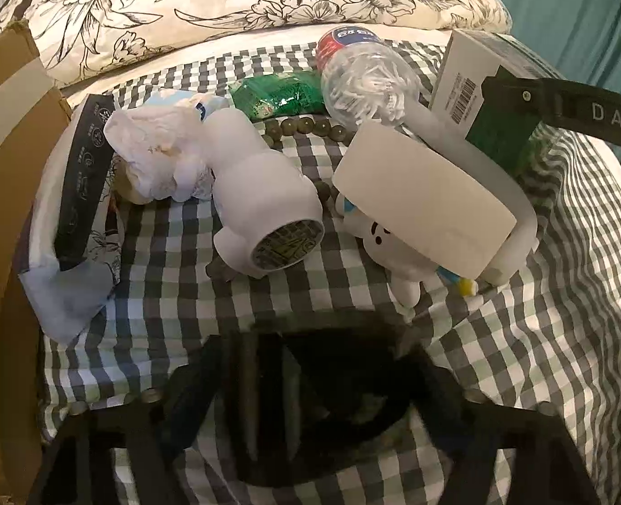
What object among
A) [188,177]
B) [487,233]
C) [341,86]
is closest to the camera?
[487,233]

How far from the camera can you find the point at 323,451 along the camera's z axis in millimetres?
88

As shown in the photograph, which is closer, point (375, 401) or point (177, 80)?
point (375, 401)

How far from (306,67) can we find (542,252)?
0.254m

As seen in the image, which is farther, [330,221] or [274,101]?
[274,101]

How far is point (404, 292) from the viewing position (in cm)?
12.3

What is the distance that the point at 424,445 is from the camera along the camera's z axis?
9.4cm

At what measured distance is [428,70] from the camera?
0.215 m

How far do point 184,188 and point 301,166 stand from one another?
71 mm

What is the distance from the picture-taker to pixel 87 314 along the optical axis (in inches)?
3.94

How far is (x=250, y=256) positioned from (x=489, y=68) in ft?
0.539

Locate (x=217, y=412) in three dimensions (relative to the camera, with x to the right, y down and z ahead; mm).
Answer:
(-38, 63, 94)

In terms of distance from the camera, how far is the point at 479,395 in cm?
6.7

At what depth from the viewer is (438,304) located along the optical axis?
0.122 meters

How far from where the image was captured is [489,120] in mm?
131

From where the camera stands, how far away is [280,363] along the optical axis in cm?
10.3

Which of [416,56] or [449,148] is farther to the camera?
[416,56]

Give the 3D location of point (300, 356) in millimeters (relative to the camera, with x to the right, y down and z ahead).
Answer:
(-4, 41, 106)

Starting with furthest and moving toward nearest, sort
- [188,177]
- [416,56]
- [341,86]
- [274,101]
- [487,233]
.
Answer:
[416,56], [274,101], [341,86], [188,177], [487,233]

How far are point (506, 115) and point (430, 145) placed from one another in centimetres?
6.7

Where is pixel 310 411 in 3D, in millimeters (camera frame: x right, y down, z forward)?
(0, 60, 94)

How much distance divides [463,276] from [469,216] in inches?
1.03
